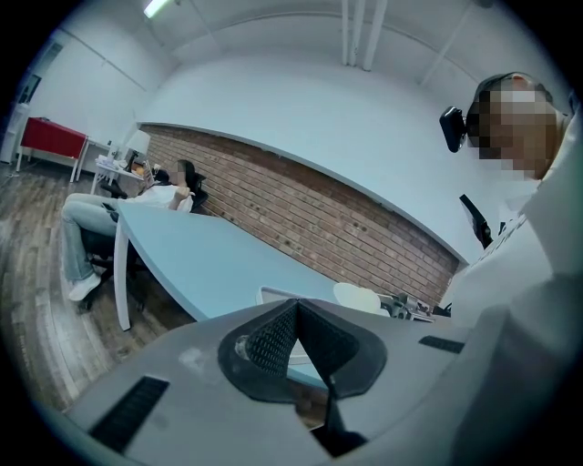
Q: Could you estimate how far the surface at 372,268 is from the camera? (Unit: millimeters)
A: The camera is 947mm from the surface at 372,268.
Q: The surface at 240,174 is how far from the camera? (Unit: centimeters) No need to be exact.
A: Estimated at 108cm.
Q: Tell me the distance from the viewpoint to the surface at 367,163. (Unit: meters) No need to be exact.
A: I'd estimate 0.82m.
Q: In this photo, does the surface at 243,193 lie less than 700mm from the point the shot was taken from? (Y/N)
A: N
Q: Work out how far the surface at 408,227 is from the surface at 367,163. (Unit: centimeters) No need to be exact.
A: ~59cm
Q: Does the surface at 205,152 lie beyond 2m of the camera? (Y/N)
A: N
